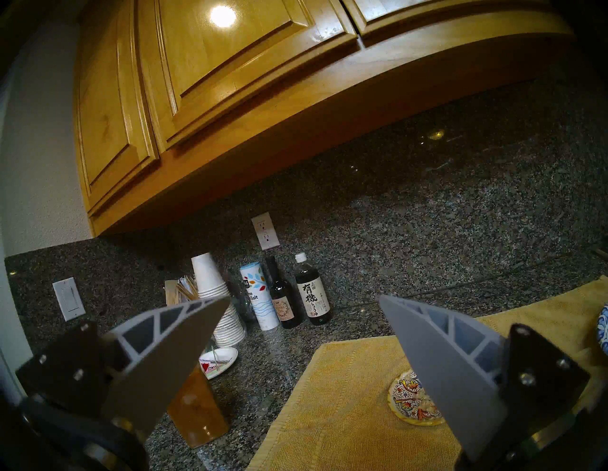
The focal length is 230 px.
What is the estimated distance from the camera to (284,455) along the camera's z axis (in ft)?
0.84

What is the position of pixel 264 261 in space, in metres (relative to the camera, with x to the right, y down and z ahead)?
(-0.126, 0.083, 0.755)

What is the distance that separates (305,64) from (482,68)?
333mm

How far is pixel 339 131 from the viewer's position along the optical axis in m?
0.51

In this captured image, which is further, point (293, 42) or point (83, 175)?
point (83, 175)

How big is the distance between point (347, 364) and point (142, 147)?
630mm

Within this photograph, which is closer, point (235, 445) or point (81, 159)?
point (235, 445)

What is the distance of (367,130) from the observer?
1.842ft

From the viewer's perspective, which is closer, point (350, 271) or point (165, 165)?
point (165, 165)

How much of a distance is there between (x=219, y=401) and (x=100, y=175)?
2.145ft

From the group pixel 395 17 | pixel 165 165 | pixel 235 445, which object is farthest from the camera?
pixel 165 165

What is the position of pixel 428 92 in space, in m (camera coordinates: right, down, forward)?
(0.254, -0.292, 0.421)

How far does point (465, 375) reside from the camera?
0.06 meters

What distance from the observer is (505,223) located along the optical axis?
1.651 ft

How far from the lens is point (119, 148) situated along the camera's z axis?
502mm

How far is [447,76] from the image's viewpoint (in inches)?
14.22

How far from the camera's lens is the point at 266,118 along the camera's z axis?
1.253 feet

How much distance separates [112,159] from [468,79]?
0.84m

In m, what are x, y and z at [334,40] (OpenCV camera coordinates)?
(0.046, -0.289, 0.302)

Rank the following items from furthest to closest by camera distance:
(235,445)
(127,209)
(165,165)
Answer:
(127,209) > (165,165) > (235,445)

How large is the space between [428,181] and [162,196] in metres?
0.66

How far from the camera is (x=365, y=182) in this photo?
1.991ft

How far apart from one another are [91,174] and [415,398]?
91.7 centimetres
